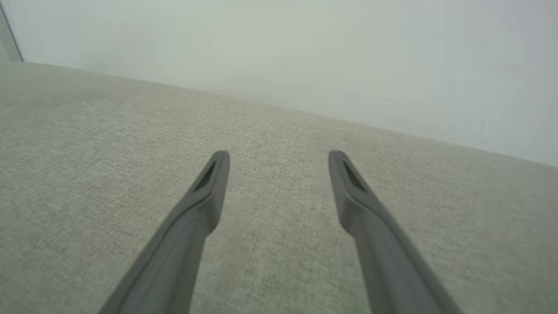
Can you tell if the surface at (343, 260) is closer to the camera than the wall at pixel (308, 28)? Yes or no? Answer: yes
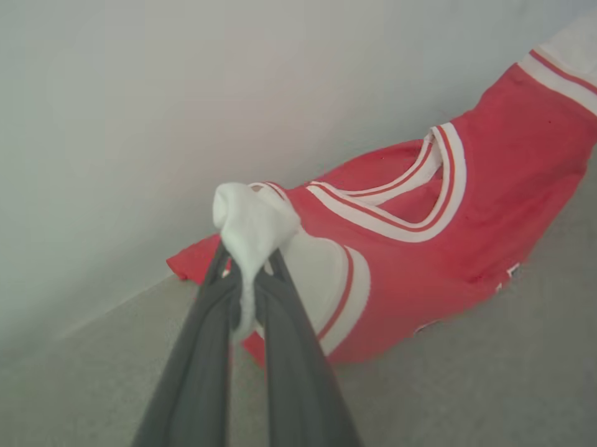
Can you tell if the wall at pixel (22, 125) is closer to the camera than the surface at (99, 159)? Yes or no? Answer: yes
